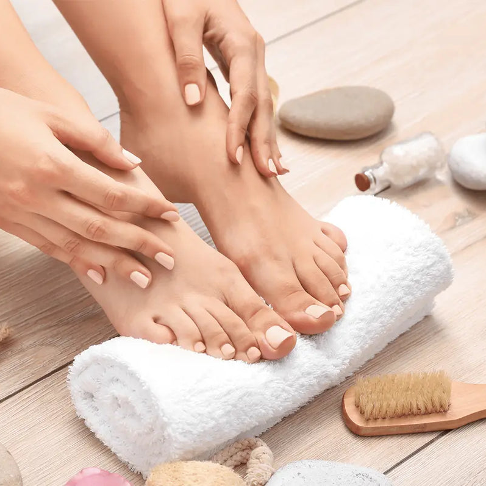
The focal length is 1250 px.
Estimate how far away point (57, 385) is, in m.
0.773
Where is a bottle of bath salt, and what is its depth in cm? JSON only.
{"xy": [403, 164], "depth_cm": 89.9}
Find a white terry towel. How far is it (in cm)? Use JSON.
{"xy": [264, 391], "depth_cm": 71.5}
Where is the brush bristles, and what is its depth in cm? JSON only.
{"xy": [403, 395], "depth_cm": 73.2}
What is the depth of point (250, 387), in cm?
71.1
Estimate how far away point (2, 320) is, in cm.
81.2
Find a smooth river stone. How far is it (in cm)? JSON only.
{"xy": [338, 113], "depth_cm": 95.5}
